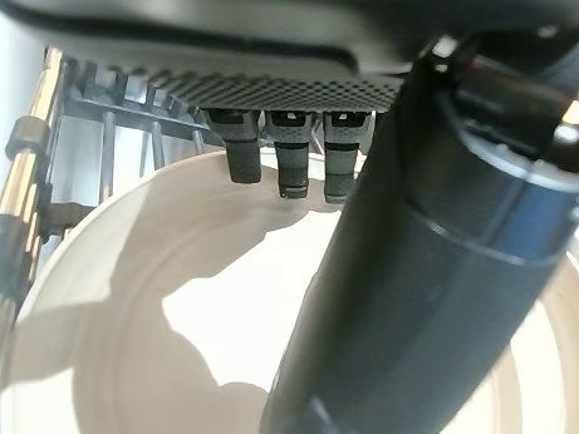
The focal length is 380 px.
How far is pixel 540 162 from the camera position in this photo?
0.046m

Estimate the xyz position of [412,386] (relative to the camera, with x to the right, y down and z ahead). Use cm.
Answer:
(1.9, 2.7, 5.8)

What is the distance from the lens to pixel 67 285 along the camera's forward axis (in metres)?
0.145

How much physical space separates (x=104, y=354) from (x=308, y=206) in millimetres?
102

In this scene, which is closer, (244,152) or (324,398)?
(324,398)

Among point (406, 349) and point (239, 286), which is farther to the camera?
point (239, 286)

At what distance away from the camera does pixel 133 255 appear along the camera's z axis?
6.47 inches

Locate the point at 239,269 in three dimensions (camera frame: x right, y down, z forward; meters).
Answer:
(-0.023, 0.024, 0.181)

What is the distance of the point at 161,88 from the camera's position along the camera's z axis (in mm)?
79

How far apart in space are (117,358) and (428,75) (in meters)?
0.148

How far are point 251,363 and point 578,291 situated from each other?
152 mm

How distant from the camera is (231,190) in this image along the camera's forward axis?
0.181m

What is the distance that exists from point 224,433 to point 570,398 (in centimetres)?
14.4

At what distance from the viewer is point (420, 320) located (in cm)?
5.2

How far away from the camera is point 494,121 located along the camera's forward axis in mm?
47

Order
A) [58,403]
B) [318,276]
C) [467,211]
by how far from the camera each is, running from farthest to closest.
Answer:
1. [58,403]
2. [318,276]
3. [467,211]

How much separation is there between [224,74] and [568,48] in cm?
5.4

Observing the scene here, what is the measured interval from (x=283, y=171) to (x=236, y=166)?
0.019m

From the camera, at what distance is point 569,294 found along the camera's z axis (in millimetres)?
165

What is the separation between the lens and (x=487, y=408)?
0.518 feet

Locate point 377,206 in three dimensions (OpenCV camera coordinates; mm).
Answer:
(12, -1, 53)

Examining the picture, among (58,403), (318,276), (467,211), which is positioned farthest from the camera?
(58,403)

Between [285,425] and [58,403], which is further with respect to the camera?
[58,403]
